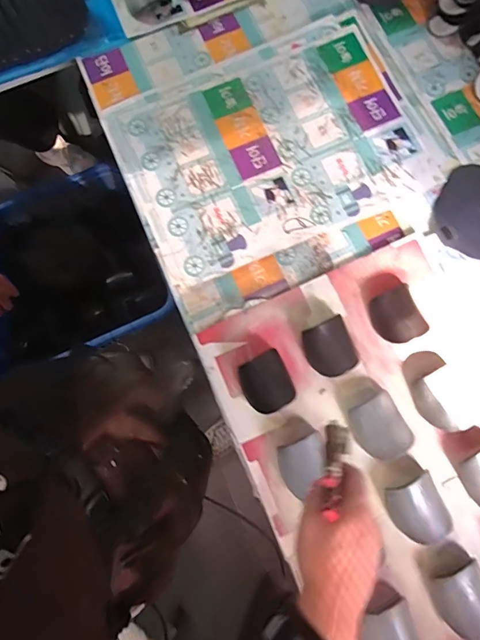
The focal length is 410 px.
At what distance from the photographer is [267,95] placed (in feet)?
2.656

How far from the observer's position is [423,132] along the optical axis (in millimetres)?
808

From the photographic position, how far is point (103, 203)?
1304 millimetres

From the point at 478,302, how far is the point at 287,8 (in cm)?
73.9

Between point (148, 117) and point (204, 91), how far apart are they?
0.134 metres

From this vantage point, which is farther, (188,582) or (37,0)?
(188,582)

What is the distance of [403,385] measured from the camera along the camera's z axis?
2.437 ft

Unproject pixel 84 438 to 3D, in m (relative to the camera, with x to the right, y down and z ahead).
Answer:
(-0.163, 0.121, 0.433)

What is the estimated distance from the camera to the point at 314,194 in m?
0.780

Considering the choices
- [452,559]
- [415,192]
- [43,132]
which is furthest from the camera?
[43,132]

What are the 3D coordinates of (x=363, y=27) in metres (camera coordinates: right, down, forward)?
(0.269, -0.641, 0.836)

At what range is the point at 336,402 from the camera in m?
0.736

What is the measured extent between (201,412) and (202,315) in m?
0.760

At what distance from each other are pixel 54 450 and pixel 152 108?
68.1 cm

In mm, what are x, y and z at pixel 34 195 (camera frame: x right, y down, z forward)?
(-636, -387, 1179)

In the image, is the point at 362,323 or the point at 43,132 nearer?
the point at 362,323

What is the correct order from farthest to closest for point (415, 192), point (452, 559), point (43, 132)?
point (43, 132) → point (415, 192) → point (452, 559)

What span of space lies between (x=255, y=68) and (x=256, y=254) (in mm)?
411

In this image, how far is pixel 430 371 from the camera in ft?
2.385

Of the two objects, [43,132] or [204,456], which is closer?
[204,456]

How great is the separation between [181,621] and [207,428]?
0.575 m

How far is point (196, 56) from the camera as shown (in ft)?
2.663

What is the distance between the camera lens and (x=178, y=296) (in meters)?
0.754
